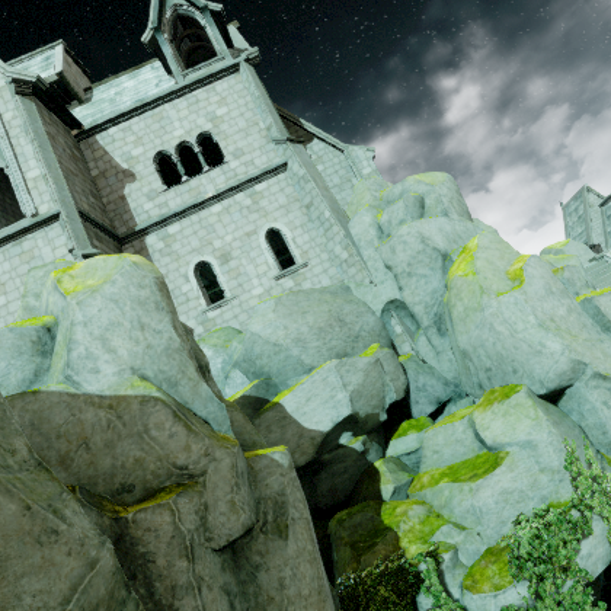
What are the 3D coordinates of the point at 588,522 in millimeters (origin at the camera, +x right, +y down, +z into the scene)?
(5838, 4483, 8869)

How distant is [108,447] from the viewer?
6.39m

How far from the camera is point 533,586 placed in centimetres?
827

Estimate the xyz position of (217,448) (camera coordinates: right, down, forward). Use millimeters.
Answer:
(-1192, 2010, 6643)

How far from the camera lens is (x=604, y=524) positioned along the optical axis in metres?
9.09

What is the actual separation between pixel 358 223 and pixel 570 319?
28.2 ft

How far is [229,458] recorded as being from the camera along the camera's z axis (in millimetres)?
6632

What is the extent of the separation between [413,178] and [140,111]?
1213cm

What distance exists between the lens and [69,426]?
652 cm

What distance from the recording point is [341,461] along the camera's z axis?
13.2 meters

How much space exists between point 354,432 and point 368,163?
13.8 meters

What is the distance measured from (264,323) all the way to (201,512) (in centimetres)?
894

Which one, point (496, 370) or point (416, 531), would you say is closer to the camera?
point (416, 531)

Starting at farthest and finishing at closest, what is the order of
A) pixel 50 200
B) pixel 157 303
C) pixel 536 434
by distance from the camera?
pixel 50 200, pixel 536 434, pixel 157 303

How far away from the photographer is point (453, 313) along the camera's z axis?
42.9ft

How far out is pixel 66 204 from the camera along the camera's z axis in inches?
663

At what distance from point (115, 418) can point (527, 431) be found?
28.5ft

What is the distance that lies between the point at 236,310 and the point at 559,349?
466 inches

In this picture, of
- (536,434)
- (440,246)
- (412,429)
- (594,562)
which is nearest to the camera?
(594,562)

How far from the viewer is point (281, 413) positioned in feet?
43.7

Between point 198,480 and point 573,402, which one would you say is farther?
point 573,402

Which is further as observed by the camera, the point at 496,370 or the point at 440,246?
the point at 440,246

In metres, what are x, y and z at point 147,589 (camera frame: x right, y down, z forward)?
(-1.75, 3.22, 5.42)
